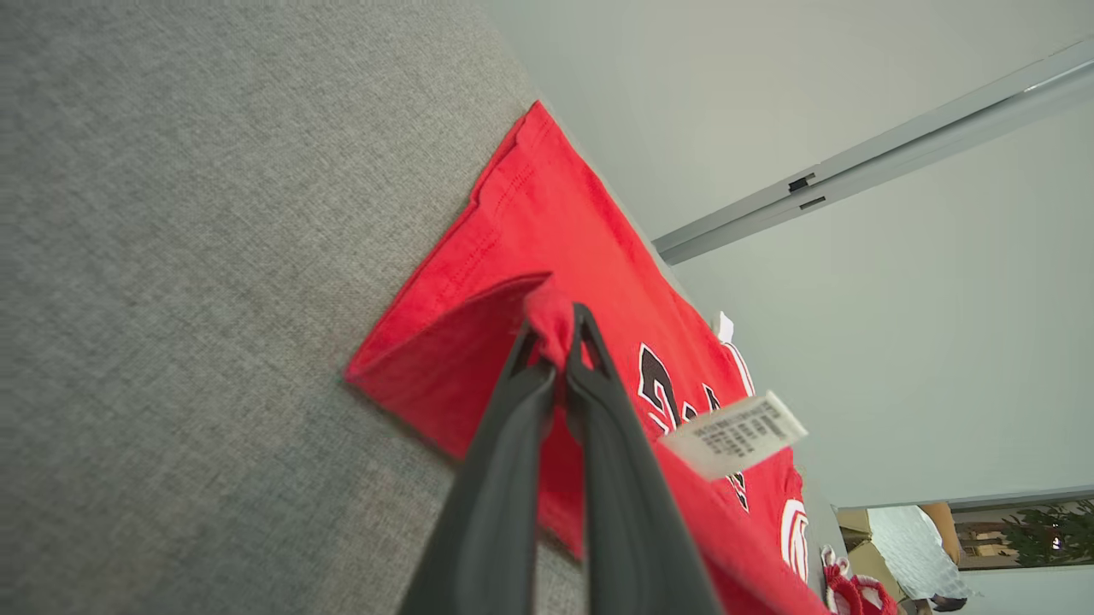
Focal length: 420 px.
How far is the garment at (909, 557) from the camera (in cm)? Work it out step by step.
Physical span ≈ 16.1 cm
Endpoints: (889, 569), (941, 541)
Span in pixels = √((941 - 889)² + (569 - 541)²) = 59 px
Depth = focal length · physical span / span in pixels = 420 · 16.1 / 59 = 114.6 cm
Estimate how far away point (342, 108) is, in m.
0.152
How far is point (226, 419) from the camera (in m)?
0.098
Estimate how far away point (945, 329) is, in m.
0.651
